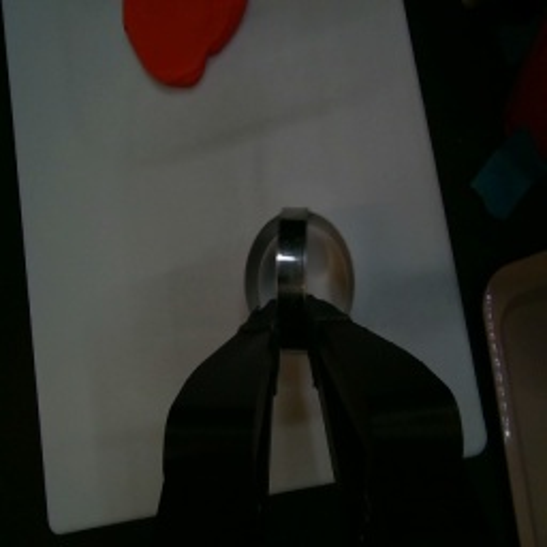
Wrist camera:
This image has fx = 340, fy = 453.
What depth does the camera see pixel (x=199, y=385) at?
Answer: Approx. 8.2 centimeters
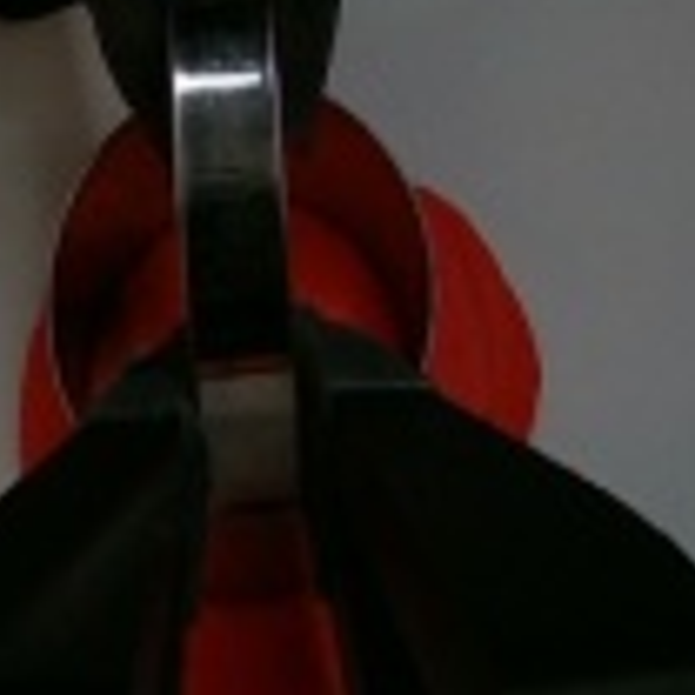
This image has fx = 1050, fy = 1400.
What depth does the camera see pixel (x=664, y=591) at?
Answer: Approx. 8.6 centimeters
